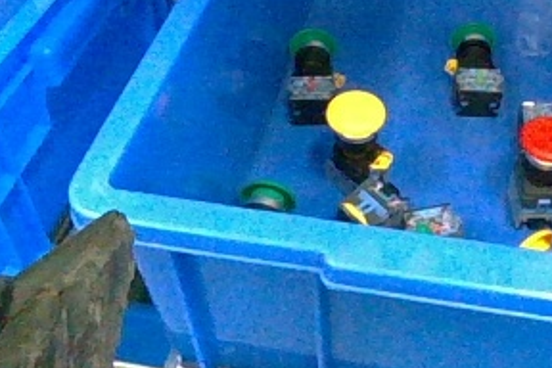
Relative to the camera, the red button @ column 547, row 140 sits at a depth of 51.9 cm.
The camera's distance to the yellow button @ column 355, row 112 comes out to 53.6 cm.
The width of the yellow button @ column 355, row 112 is 4.1 cm.
